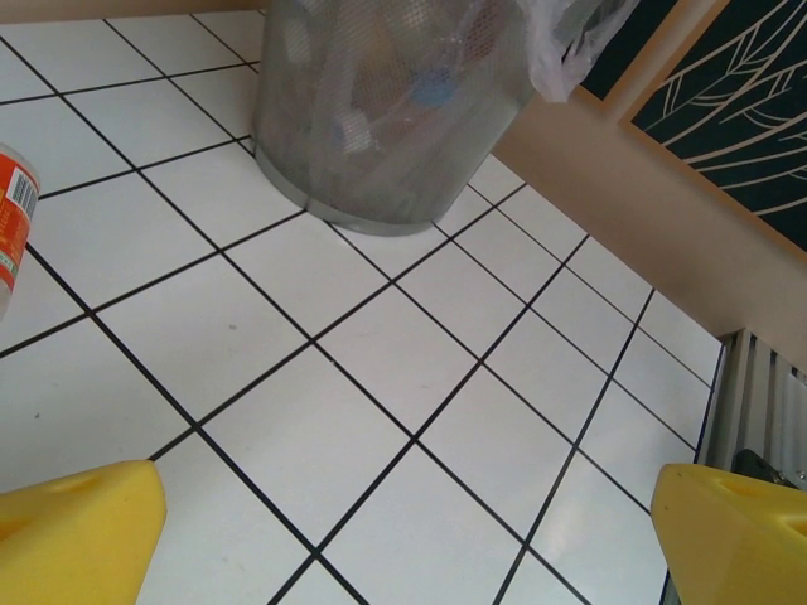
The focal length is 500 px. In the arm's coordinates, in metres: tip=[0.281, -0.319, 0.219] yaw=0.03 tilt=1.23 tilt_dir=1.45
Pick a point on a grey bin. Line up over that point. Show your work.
Grey bin: pixel (392, 114)
Going straight down, the gripper lands: below the picture
Gap right in the picture ≈ 0.021 m
Gap up in the picture ≈ 0.293 m
Picture right, in the arm's axes = (cos(yaw), sin(yaw)) = (cos(0.03), sin(0.03)) = (1.000, 0.030)
Picture up, in the arm's axes = (-sin(yaw), cos(yaw)) = (-0.030, 1.000)
Move = gap right × picture right + gap up × picture up = 0.021 × (1.000, 0.030) + 0.293 × (-0.030, 1.000) = (0.012, 0.294) m
Goal = tip + move = (0.281, -0.319) + (0.012, 0.294) = (0.293, -0.025) m
Distance to move = √(0.012² + 0.294²) = 0.294 m
Lined up before the move (within 0.02 m)? 0.294 ≥ 0.02, so no
